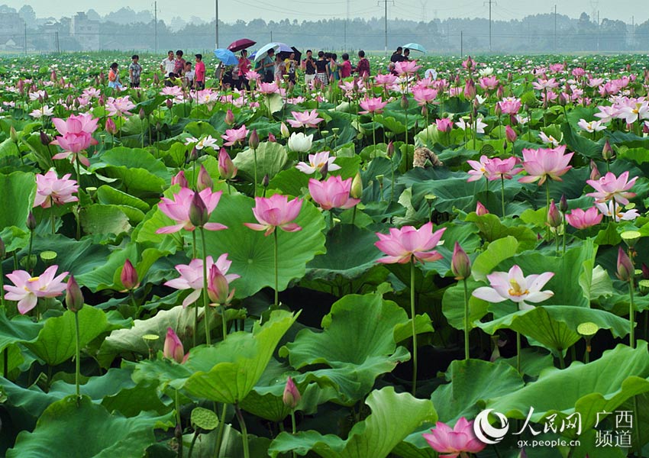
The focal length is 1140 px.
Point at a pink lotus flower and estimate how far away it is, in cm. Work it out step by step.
Position in the image: (515, 288)
Edge pixels: (473, 291), (553, 292)
Span in the image = √((553 - 473)² + (292 - 291)²) = 80 px
Physical span ≈ 20.4 cm
Depth = focal length × physical span / span in the image = 1140 × 20.4 / 80 = 290.7 cm
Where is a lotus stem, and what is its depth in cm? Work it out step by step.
Position in the image: (413, 325)
Edge pixels: (411, 258), (413, 395)
Span in the image = √((413 - 411)² + (395 - 258)²) = 137 px
Physical span ≈ 36.1 cm
Depth = focal length × physical span / span in the image = 1140 × 36.1 / 137 = 300.4 cm
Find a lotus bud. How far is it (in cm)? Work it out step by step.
Position in the image: (218, 287)
Edge pixels: (212, 264), (224, 304)
Span in the image = √((224 - 212)² + (304 - 264)²) = 42 px
Physical span ≈ 10.8 cm
Depth = focal length × physical span / span in the image = 1140 × 10.8 / 42 = 293.1 cm
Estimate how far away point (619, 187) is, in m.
3.630
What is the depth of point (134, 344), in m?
3.147
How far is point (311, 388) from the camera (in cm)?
282.6
